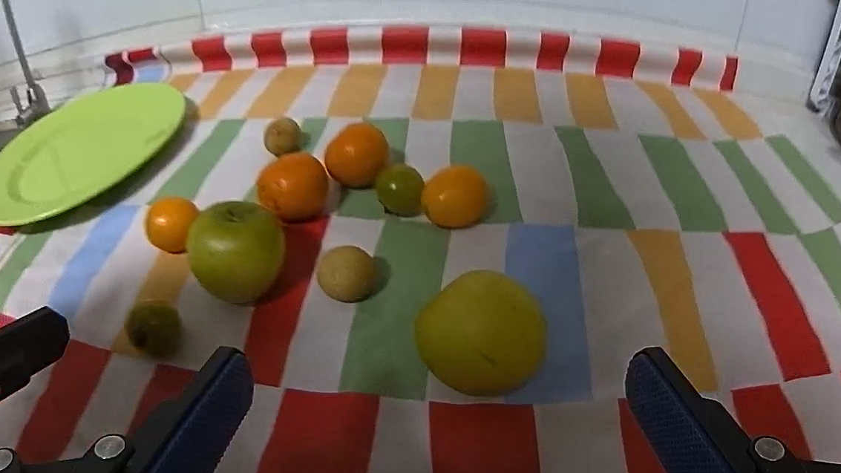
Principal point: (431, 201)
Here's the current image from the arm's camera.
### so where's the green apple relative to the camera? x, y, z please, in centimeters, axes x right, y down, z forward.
(-9.0, 1.6, 18.7)

